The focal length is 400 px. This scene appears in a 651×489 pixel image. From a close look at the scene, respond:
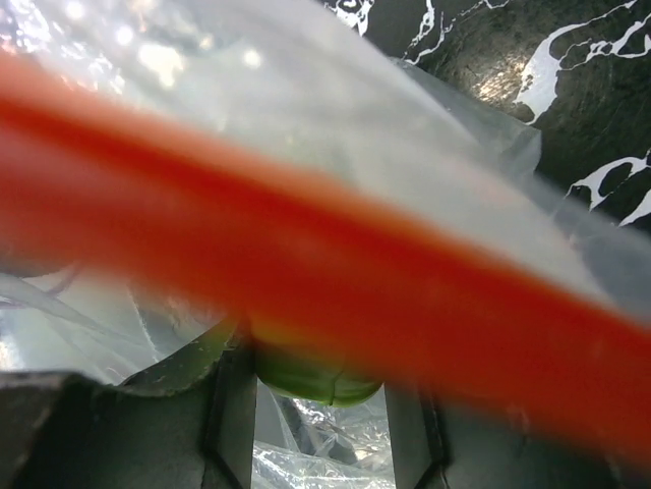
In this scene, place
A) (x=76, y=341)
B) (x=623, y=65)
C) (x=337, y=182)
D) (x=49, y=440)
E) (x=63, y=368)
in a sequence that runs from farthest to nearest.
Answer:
1. (x=63, y=368)
2. (x=76, y=341)
3. (x=337, y=182)
4. (x=623, y=65)
5. (x=49, y=440)

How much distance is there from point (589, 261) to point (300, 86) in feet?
0.52

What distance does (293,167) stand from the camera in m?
0.21

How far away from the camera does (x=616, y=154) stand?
0.15 metres

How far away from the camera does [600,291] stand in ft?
0.52

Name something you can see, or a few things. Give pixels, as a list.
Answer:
- blurred strip [336,295]

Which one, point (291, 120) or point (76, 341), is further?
point (76, 341)

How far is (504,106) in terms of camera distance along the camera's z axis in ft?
0.55

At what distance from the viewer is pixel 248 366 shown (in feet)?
0.26

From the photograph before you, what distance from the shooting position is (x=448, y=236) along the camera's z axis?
168mm

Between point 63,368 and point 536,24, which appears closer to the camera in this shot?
point 536,24

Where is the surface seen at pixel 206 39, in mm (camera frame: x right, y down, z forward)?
(-73, -125, 236)

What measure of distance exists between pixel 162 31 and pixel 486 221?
0.23m

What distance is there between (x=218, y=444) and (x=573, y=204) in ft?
0.54

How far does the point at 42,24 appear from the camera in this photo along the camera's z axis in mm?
268

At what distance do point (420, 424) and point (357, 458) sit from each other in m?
0.24

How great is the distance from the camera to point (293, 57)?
20.7cm

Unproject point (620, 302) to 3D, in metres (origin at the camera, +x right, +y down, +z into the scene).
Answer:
(0.118, 0.022, 0.160)
